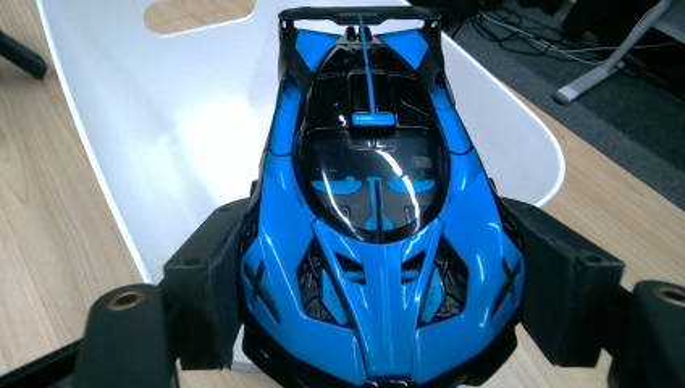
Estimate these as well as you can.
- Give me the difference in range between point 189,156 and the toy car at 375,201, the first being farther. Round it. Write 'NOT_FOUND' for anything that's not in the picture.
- 22 cm
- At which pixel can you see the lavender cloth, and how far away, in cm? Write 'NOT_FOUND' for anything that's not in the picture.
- NOT_FOUND
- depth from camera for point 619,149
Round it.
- 138 cm
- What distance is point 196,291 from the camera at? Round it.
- 6 cm
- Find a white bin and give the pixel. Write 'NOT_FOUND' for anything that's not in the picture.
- 162,97
